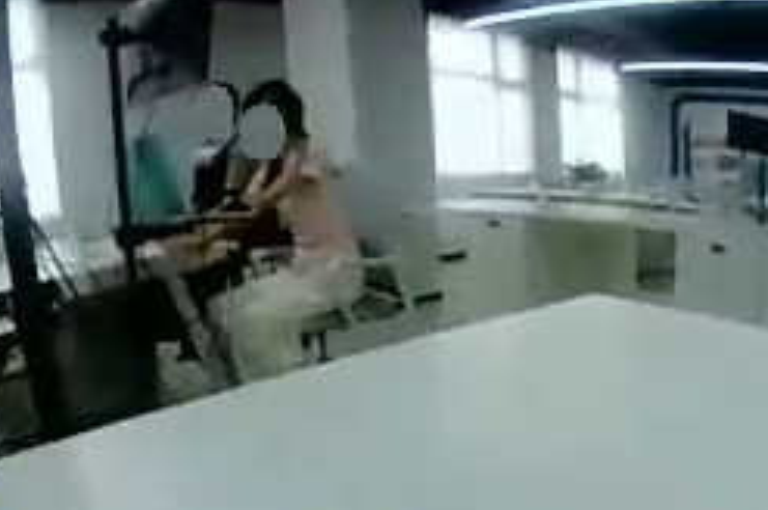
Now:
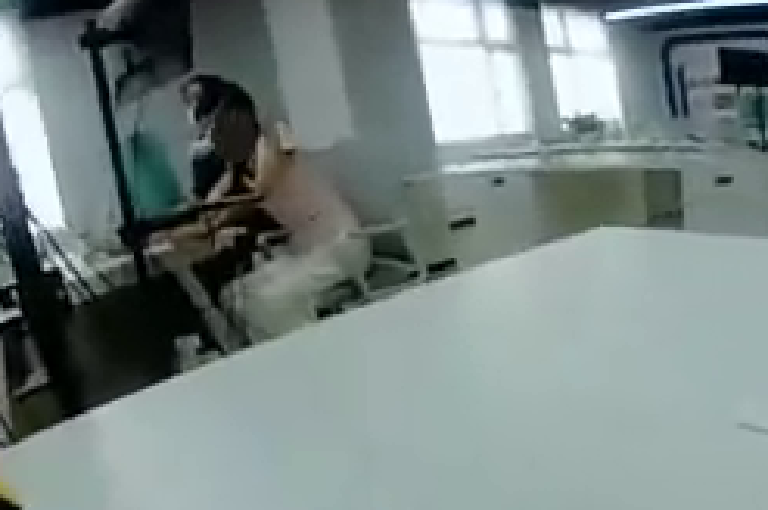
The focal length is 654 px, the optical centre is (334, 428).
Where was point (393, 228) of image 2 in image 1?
[385, 261]
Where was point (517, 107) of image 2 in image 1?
[522, 147]
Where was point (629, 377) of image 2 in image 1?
[605, 473]
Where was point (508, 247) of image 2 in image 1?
[498, 299]
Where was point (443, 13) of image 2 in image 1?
[460, 46]
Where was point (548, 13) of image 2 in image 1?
[564, 57]
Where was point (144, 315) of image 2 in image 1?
[129, 321]
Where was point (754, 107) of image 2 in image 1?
[756, 173]
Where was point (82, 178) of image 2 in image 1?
[83, 169]
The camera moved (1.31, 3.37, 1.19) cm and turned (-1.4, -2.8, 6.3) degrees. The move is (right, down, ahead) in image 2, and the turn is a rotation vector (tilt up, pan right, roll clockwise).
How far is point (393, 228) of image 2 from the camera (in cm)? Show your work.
Match in image 1: (385, 261)
Lens distortion: small
Corrected for the turn = (385, 261) rotated by (1.4, 2.8, -6.3) degrees = (398, 237)
Shift in y = 237 − 228 = 9 px, too small to triangulate
Estimated depth ≈ 215.6 cm
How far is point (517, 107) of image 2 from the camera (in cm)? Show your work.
Match in image 1: (522, 147)
Lens distortion: too large to triangulate
Estimated depth ≈ 539.4 cm
